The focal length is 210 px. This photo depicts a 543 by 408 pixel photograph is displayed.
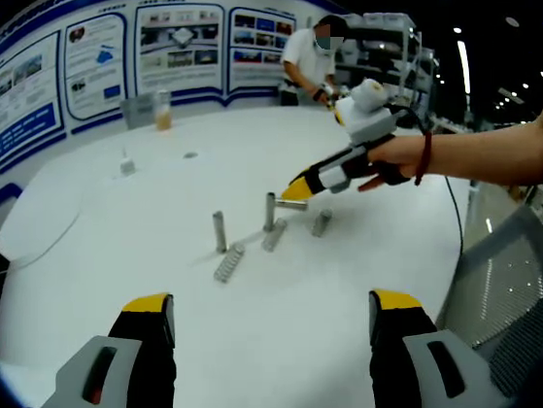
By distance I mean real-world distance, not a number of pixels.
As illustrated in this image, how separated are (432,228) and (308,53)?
57.38 inches

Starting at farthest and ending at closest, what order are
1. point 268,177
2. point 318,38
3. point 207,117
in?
point 318,38
point 207,117
point 268,177

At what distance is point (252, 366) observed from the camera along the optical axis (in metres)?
0.139

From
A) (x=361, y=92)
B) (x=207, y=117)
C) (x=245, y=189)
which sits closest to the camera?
(x=361, y=92)

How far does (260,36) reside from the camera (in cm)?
185.7

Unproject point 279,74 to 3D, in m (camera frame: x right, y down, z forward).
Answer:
(0.109, -1.693, 2.312)

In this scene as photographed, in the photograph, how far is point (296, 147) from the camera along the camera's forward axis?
1.915ft

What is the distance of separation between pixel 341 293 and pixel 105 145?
94.1cm

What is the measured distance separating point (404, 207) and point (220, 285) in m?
0.362

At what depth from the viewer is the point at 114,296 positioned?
0.564ft

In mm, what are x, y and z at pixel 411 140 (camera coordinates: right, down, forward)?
(170, -75, 199)

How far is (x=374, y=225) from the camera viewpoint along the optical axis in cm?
30.4

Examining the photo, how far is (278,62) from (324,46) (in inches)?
48.85

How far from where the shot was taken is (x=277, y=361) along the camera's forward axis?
0.471ft

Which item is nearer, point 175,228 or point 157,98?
point 175,228

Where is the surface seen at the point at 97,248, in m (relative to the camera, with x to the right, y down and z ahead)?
(-0.263, 0.070, 0.225)

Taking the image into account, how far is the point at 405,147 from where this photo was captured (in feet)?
0.660

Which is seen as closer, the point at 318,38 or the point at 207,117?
the point at 207,117

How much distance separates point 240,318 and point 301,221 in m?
0.174

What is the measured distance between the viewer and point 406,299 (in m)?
0.083

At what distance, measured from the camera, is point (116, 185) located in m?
0.372

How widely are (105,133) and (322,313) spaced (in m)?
2.315

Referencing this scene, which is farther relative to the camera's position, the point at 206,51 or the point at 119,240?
the point at 206,51
